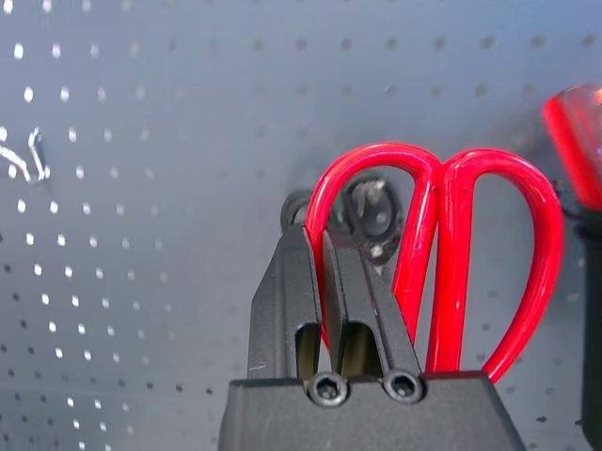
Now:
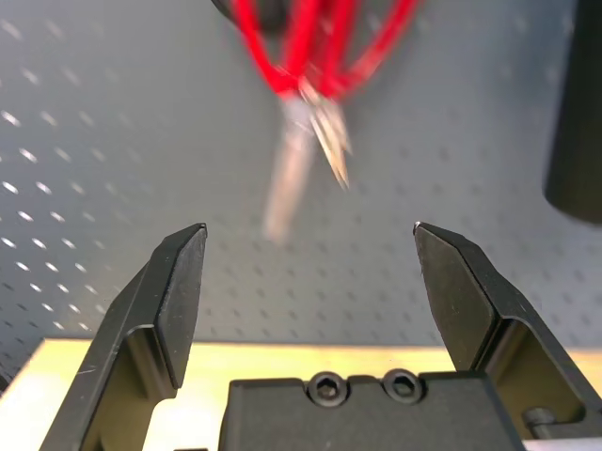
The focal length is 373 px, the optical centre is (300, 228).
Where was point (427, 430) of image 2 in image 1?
on the gripper
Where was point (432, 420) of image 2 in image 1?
on the gripper
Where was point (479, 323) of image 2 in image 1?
on the gripper
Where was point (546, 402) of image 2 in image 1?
on the gripper
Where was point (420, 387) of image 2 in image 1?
on the gripper
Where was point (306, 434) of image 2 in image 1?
on the gripper
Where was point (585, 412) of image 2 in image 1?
on the gripper
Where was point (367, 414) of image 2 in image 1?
on the gripper
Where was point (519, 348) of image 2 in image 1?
on the gripper
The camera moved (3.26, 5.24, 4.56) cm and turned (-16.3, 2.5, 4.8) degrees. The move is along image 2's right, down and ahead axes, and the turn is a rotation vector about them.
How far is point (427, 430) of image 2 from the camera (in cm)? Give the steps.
Match in image 1: it moves with the camera, so can't triangulate
Depth ≈ 5.6 cm
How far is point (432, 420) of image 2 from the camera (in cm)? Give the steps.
Match in image 1: it moves with the camera, so can't triangulate
Depth ≈ 5.8 cm
